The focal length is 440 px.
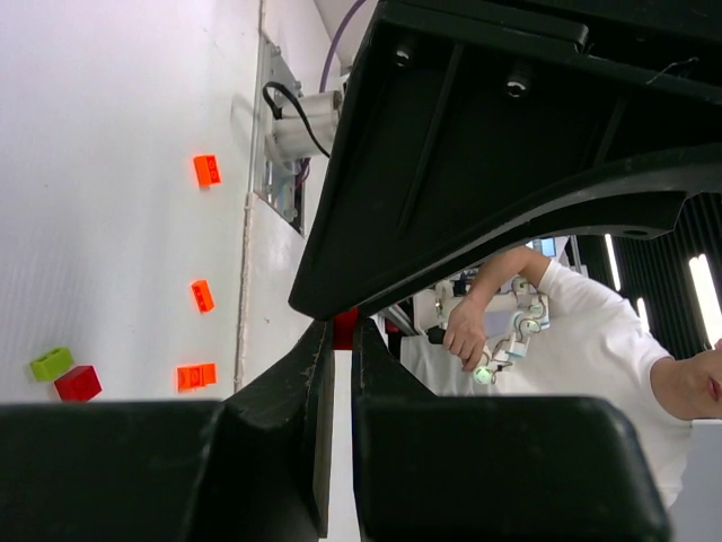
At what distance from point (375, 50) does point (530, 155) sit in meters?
0.047

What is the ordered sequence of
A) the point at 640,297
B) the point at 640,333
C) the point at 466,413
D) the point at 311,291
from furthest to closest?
1. the point at 640,297
2. the point at 640,333
3. the point at 311,291
4. the point at 466,413

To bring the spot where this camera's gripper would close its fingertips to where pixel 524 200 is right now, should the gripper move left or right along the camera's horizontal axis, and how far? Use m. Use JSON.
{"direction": "right", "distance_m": 0.044}

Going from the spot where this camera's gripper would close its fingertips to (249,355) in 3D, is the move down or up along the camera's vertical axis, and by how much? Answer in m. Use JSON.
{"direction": "down", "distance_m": 0.058}

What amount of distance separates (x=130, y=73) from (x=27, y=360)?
195 mm

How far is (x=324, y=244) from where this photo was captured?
12.1 centimetres

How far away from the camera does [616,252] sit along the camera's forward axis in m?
3.768

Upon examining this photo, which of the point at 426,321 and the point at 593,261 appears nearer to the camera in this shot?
the point at 426,321

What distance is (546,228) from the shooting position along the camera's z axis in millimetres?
149

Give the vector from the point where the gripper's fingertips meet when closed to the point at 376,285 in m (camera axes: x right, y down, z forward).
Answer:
(0.010, -0.015, -0.034)

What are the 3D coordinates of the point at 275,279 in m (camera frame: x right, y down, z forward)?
(-0.095, 0.009, 0.472)

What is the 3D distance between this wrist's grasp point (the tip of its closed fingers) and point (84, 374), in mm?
167

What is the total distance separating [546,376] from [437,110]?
111.3 centimetres

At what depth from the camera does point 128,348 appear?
0.887 ft

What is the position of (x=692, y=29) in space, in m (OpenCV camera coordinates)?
(0.071, -0.052, 0.095)

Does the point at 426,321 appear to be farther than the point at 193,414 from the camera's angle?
Yes

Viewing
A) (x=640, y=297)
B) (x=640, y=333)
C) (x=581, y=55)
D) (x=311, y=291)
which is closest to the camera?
(x=581, y=55)

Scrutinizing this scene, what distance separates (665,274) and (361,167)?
4.229 metres

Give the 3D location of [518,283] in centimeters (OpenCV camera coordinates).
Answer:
(41.6, 3.4, 120.1)

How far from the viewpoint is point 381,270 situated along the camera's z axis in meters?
0.116

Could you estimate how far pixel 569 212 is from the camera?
0.148 m

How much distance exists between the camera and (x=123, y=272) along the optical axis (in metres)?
0.273

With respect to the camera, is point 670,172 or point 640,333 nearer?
point 670,172

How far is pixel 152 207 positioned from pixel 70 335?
0.349 feet

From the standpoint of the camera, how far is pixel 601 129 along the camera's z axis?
10.0 cm

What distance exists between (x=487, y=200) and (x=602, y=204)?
0.062 meters

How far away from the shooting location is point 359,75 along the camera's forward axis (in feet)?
0.370
